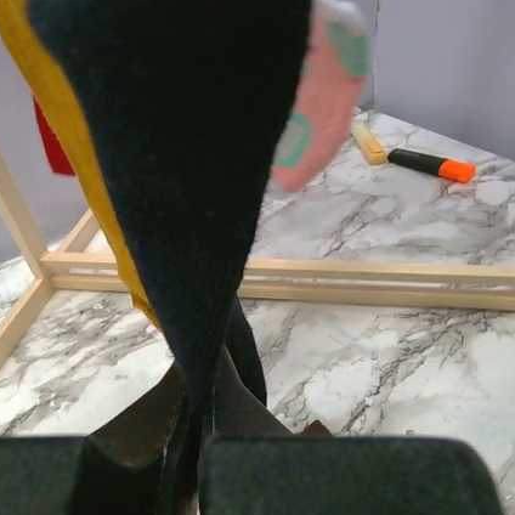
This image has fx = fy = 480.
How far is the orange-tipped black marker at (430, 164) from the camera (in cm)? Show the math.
Actual size ≈ 10.6 cm
Edges: (389, 154), (473, 175)
Size in the image = √((473 − 389)² + (175 − 154)²) = 87 px
Distance from the camera = focal length × actual size ÷ size in the image = 480 × 10.6 ÷ 87 = 58.5 cm
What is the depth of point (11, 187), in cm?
44.7
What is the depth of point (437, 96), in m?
0.670
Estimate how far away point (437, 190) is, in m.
0.556
